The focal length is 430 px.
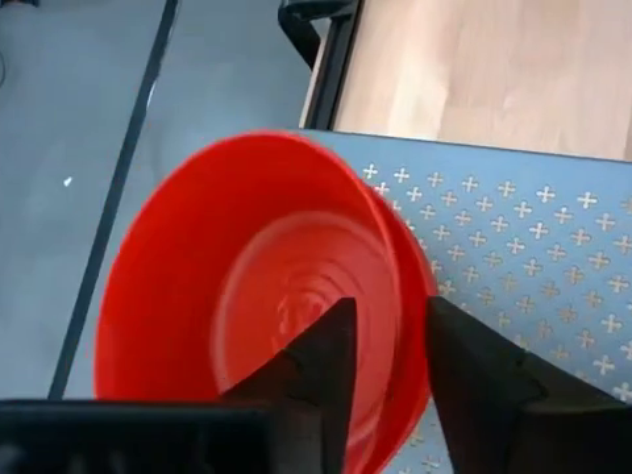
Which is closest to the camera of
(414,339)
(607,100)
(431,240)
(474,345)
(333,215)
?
(474,345)

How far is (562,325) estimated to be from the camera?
17.2cm

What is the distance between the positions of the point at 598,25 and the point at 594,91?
60 mm

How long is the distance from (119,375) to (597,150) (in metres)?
0.338

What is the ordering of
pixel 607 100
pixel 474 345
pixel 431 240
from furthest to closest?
pixel 607 100
pixel 431 240
pixel 474 345

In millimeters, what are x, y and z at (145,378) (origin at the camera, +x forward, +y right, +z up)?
(145, -56, -47)

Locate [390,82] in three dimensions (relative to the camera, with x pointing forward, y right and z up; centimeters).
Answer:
(38.8, 6.9, 14.2)

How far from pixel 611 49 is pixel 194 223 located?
35.2 centimetres

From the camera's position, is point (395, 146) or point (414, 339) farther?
point (395, 146)

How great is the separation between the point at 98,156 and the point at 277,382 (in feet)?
6.338

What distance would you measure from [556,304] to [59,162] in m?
2.052

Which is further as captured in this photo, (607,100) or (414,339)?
(607,100)

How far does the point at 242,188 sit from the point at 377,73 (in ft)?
0.964

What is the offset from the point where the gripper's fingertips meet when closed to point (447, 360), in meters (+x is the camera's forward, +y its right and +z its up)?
(-0.025, 0.006, -0.005)

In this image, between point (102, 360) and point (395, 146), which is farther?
point (395, 146)

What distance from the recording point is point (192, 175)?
0.144 meters

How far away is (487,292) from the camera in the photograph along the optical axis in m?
0.186

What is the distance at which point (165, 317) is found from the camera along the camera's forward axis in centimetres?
15.5

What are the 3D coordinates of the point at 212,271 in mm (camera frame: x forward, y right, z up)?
(162, -38, -13)

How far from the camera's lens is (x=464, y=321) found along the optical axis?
8.6cm

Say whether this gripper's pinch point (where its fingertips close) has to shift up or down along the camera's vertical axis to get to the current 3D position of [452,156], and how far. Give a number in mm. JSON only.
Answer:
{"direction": "up", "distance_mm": 60}

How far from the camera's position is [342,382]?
0.074 metres

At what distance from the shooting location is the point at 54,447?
3.8 cm

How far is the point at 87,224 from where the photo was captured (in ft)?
5.576

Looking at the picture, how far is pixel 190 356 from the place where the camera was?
0.513ft

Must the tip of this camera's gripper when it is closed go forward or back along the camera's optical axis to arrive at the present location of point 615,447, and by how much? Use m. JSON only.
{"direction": "back", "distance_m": 0.071}

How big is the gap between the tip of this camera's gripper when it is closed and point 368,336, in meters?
0.031
